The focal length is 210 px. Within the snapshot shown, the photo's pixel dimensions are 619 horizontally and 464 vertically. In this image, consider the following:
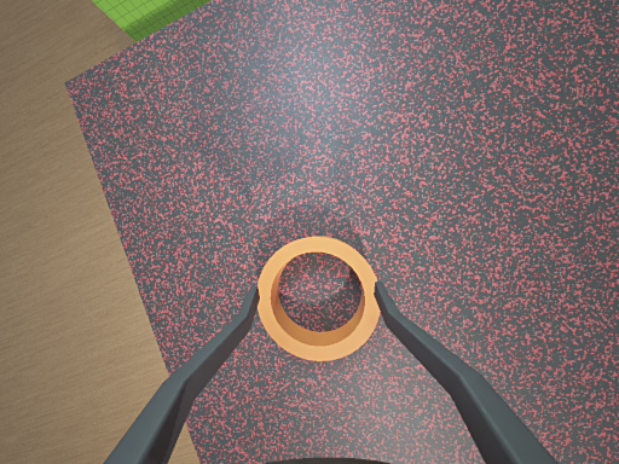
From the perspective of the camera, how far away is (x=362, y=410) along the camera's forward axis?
0.628 feet

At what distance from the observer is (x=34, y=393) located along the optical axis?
1.308 meters

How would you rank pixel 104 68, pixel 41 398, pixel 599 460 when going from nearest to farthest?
pixel 599 460 → pixel 104 68 → pixel 41 398

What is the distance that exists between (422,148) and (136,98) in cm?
28.0

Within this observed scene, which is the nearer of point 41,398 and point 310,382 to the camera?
point 310,382

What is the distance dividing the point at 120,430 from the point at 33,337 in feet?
2.559

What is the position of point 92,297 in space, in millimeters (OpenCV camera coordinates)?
(-1270, 385, 1251)

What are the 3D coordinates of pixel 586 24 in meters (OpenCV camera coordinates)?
(0.217, -0.162, 0.167)

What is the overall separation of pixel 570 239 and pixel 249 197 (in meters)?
0.268

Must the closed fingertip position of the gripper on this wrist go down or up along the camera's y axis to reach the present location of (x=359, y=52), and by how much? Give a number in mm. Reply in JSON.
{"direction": "up", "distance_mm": 196}

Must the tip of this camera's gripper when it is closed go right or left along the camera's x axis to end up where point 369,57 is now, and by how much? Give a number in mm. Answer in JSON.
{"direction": "right", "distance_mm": 48}

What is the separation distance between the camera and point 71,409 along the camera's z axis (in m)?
1.277

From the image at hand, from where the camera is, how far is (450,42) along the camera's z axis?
179mm

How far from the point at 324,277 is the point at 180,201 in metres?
0.158

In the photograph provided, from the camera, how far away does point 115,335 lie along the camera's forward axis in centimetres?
123.5

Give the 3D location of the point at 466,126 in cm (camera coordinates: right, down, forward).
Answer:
(13.1, -8.8, 17.8)

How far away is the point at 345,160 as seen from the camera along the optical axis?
0.625 ft

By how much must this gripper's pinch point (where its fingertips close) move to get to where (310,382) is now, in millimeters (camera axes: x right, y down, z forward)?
(-4, 101, 58)

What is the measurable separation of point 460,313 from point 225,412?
9.27 inches

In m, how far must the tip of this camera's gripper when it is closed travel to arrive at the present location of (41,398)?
2.231

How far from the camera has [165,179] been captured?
0.212 meters

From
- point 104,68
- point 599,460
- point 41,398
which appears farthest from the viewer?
point 41,398

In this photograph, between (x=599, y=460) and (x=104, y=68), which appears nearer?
(x=599, y=460)

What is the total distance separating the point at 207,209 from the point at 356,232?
14.3 centimetres

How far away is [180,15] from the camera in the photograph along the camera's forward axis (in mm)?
388

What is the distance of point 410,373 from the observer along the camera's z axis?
0.186m
